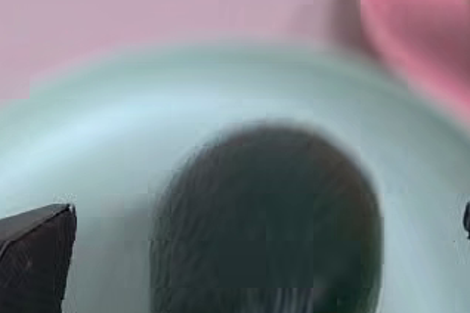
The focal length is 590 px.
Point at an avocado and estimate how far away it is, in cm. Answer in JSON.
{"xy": [265, 278], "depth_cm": 11.6}
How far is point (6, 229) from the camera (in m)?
0.08
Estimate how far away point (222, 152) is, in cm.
14.6
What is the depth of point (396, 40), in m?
0.23
